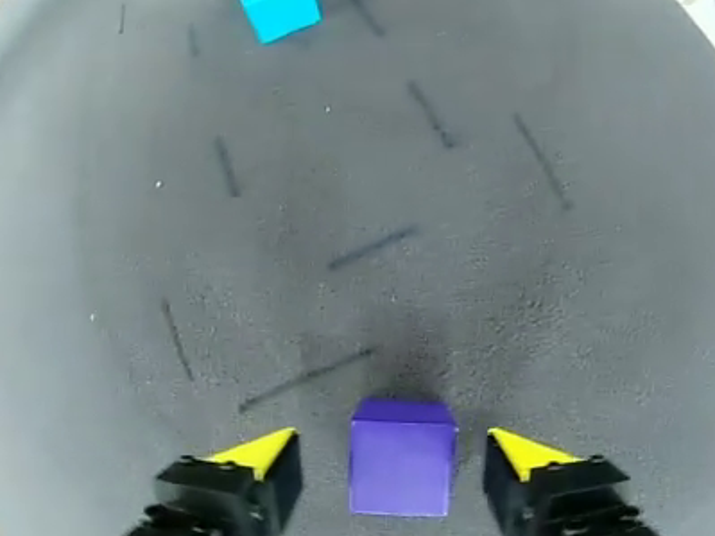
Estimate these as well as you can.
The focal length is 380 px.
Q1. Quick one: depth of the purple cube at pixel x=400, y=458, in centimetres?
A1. Roughly 9.5cm.

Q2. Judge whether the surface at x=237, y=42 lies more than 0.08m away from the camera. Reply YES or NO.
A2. YES

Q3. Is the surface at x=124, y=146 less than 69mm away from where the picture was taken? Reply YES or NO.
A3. NO

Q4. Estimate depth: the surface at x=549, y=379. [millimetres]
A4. 121mm.

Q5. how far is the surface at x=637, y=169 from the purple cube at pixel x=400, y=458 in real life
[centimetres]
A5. Roughly 14.8cm in a straight line.

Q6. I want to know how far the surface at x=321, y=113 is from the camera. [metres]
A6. 0.147m from the camera.

